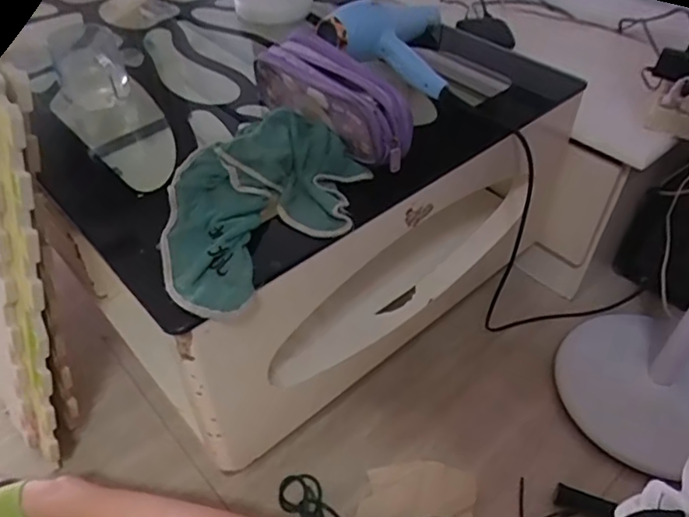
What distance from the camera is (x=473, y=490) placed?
0.823 m

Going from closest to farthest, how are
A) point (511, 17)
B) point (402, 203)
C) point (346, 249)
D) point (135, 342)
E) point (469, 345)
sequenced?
point (402, 203) → point (346, 249) → point (135, 342) → point (469, 345) → point (511, 17)

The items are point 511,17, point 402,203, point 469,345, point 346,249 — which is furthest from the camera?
point 511,17

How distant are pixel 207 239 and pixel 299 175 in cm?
12.4

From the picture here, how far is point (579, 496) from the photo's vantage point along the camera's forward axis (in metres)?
0.793

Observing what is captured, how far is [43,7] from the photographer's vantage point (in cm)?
101.8

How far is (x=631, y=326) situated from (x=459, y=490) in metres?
0.419

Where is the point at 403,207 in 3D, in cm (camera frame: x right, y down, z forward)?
(7.0, -6.0, 67.5)

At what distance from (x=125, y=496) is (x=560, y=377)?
0.672 meters

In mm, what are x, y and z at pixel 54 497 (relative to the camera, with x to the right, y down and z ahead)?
(-359, 296, 716)

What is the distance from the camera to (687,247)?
37.34 inches

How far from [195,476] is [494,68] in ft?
2.532

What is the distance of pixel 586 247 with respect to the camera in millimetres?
1000

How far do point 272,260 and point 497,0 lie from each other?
2.815 feet

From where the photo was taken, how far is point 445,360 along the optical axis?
36.89 inches

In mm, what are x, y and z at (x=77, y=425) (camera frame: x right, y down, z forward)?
(-409, 256, 882)

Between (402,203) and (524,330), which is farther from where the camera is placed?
(524,330)

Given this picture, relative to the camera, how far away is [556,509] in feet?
2.598

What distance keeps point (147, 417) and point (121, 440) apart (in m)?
0.051

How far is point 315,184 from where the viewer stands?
0.638 m

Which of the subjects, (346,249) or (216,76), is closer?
(346,249)

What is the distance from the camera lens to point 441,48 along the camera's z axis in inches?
40.00
